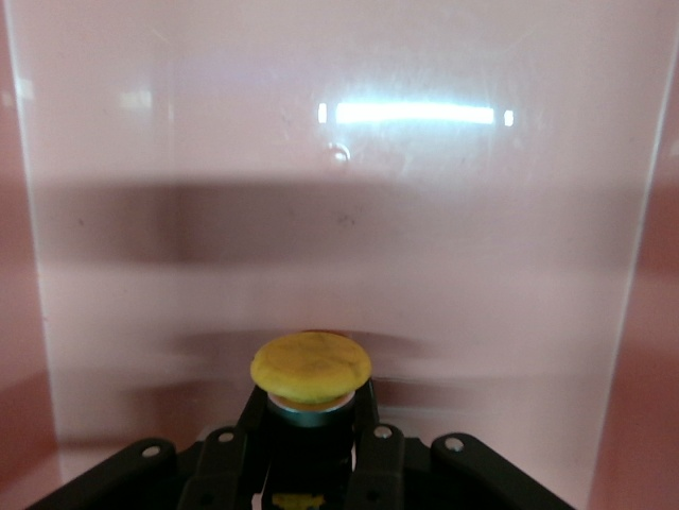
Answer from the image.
[request] Give me the difference in range between the spot at (x=363, y=252) and the button at (x=311, y=374), the first being farther.
[reply] 0.8 inches.
[request] Please determine how far apart the button at (x=311, y=374) and the spot at (x=117, y=92) are.
(A) 1.0 inches (B) 2.1 inches (C) 4.4 inches
[reply] (C)
[request] quick q: the spot at (x=579, y=36) farther from cam than the spot at (x=83, y=336)?
(A) No (B) Yes
[reply] (A)
[request] So how far away from us is the spot at (x=236, y=112) in this picture?
(A) 10.9 inches (B) 5.4 inches (C) 21.9 inches (D) 44.3 inches
[reply] (B)
[request] Depth reading at the spot at (x=511, y=386)?
(A) 3.5 inches (B) 18.8 inches (C) 6.1 inches (D) 10.7 inches
[reply] (C)
[request] The spot at (x=0, y=213) — depth?
(A) 2.0 inches (B) 1.2 inches (C) 3.3 inches (D) 5.4 inches
[reply] (D)
[request] Could you estimate how far the spot at (x=117, y=92) is from the camera?
(A) 10.4 inches (B) 5.4 inches
[reply] (B)
